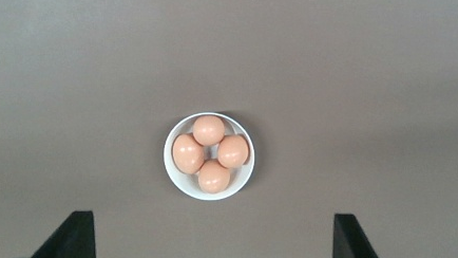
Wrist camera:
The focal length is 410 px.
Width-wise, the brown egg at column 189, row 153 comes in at 2 in.
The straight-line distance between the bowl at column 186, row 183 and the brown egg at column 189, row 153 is 2 in.
